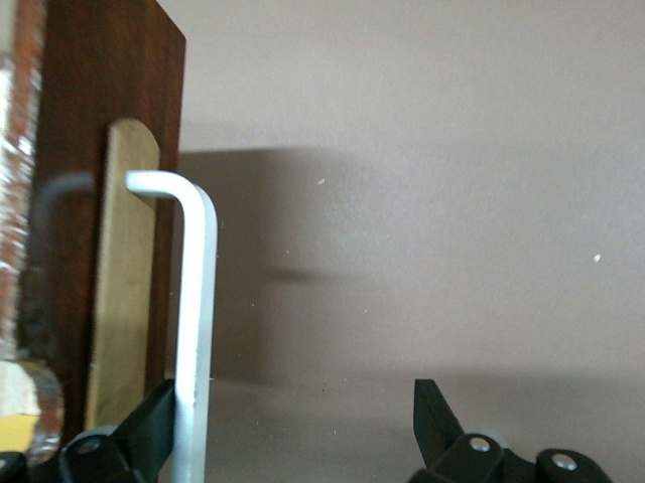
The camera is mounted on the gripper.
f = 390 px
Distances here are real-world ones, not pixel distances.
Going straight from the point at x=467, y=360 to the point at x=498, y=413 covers 3.8 cm.
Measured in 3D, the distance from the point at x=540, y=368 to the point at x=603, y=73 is 19.7 cm.
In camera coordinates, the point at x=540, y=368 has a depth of 24.8 cm.
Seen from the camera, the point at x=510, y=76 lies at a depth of 26.5 cm.
